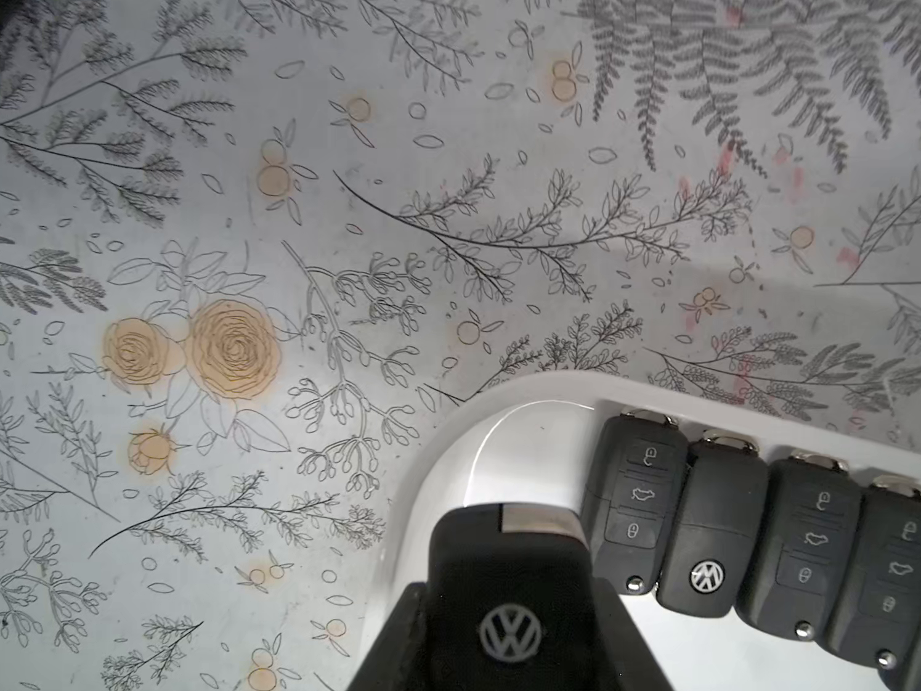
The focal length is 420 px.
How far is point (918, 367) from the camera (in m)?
0.167
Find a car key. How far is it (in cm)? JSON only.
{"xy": [813, 497], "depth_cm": 15.7}
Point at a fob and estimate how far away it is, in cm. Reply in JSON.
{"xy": [719, 512], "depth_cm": 15.6}
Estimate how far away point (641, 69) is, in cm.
15.7
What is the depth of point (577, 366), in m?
0.170
